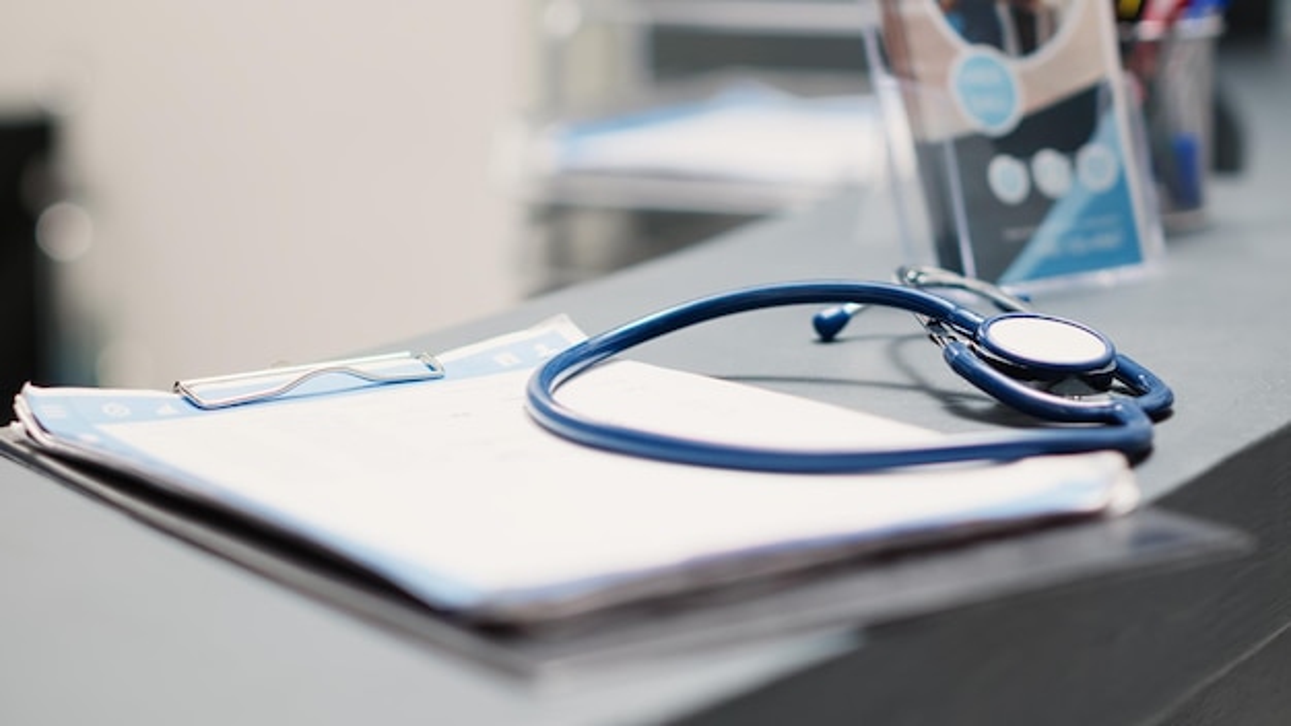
The estimated depth of the stethoscope chest piece near [1046, 345] from the camera is 891 millimetres.
In camera coordinates, the pen holder near [1176, 110] has a depth of 1306 millimetres.
Of the document in holder near [551, 491] and the metal clip on clipboard near [304, 376], the one in front from the camera's view is the document in holder.
Out of the blue stethoscope near [966, 343] and the point at [609, 549], closest to the camera is the point at [609, 549].
Of the point at [1096, 502] and the point at [1040, 254], the one sitting further away is the point at [1040, 254].
In this image, the depth of the point at [361, 603] is roughly 726 millimetres.
